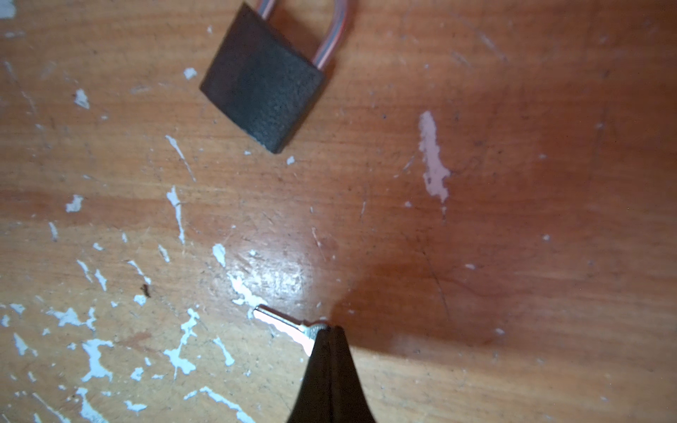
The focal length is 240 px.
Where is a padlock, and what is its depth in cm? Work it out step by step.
Location: (262, 83)
Edge pixels: (226, 33), (322, 83)
Size in the image = sqrt((322 - 226)^2 + (83 - 33)^2) = 108 px
True size ≈ 3.3 cm
Distance from the camera = focal length * true size / size in the image = 240 * 3.3 / 108 = 7.3 cm
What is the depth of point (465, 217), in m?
0.083
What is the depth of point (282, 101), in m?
0.073
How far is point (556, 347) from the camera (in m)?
0.087
